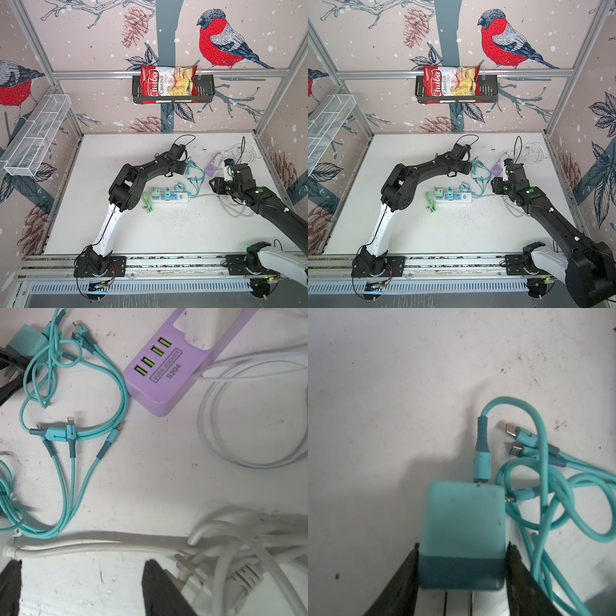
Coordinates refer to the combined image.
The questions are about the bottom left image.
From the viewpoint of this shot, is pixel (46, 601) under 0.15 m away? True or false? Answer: False.
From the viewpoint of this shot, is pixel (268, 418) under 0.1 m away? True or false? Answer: False.
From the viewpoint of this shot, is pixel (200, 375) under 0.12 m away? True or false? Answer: False.
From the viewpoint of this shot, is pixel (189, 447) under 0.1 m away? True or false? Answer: False.
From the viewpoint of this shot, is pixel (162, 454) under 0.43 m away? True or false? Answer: True.
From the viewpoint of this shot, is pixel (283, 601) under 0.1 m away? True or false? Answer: False.
